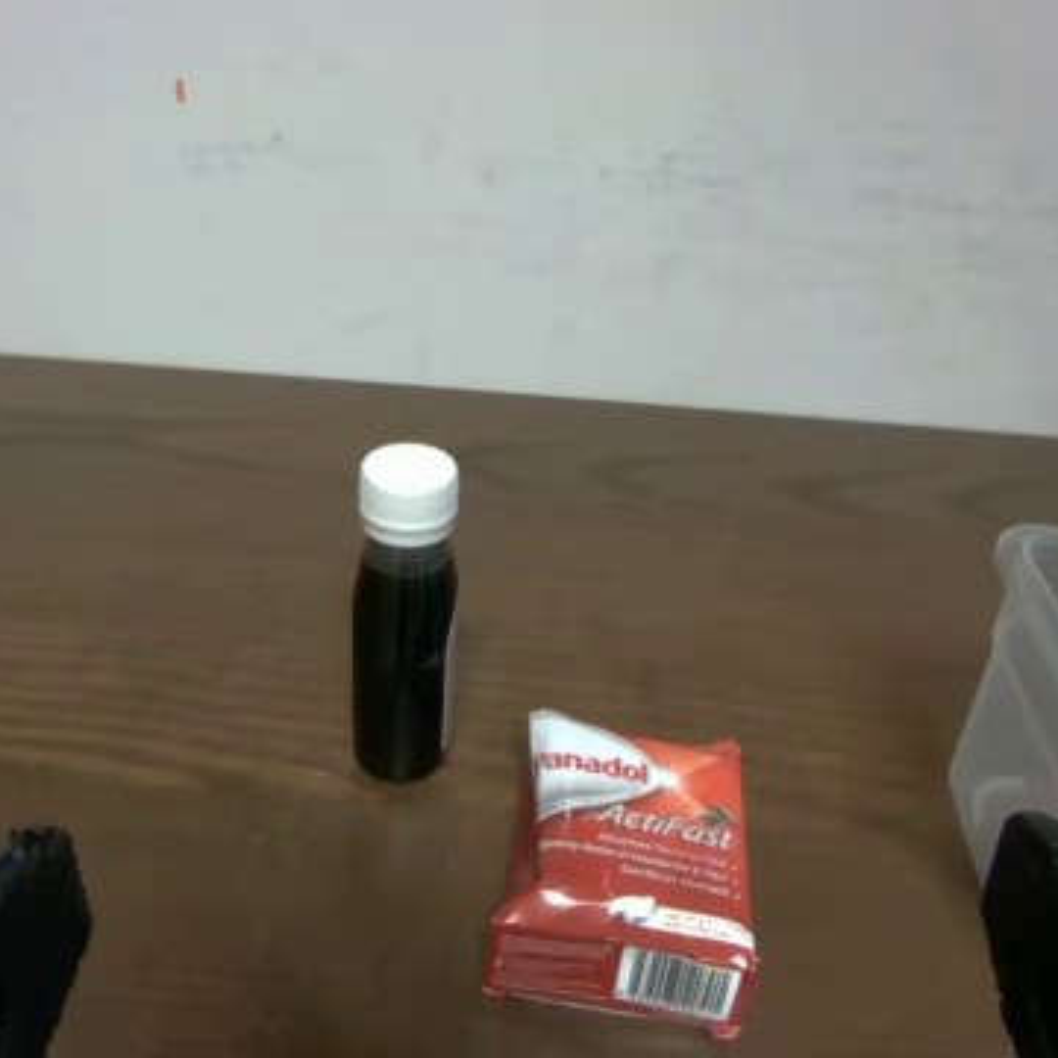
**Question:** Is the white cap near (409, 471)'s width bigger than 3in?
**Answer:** no

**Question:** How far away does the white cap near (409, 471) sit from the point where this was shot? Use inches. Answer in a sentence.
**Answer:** From the lens, the white cap near (409, 471) is about 11.1in away.

